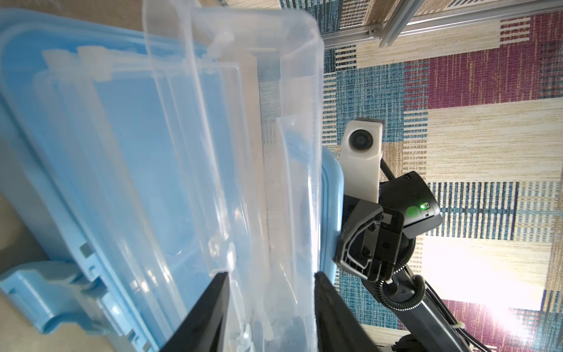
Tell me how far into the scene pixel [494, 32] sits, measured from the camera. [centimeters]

51.6 centimeters.

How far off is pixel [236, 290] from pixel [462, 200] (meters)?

0.731 meters.

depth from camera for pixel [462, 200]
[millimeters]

579 millimeters.

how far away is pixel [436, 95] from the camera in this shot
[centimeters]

56.4 centimeters.

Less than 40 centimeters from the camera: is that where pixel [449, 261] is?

No.

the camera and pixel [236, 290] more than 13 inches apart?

No.

